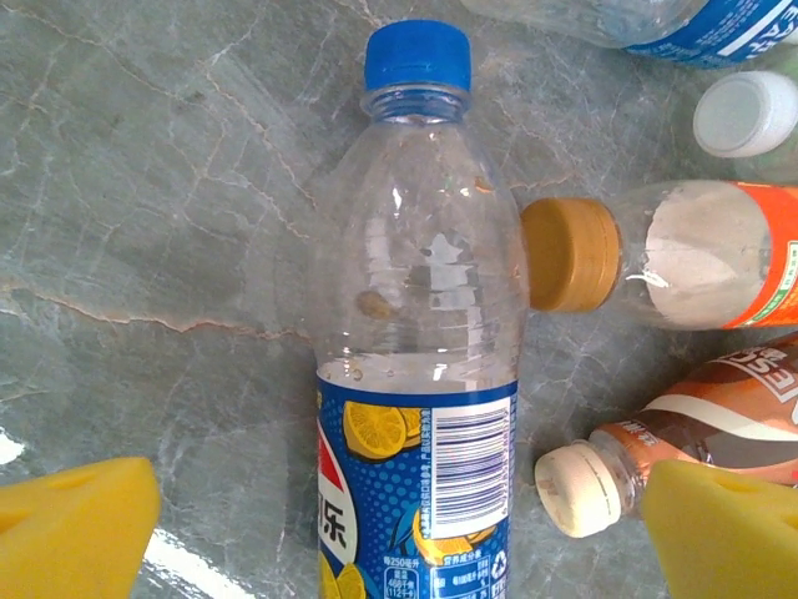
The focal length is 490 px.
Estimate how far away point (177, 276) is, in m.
0.149
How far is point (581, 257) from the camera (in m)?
0.152
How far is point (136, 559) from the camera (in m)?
0.088
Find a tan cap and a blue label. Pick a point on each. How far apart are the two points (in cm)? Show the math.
Tan cap: at (571, 236), depth ≈ 15.3 cm
Blue label: at (417, 467), depth ≈ 11.9 cm
Offset in the image plane ≈ 7.9 cm
Depth offset = 15.3 - 11.9 = 3.4 cm
Total distance = √(offset in the image plane² + depth offset²) = √(7.9² + 3.4²) = 8.6 cm
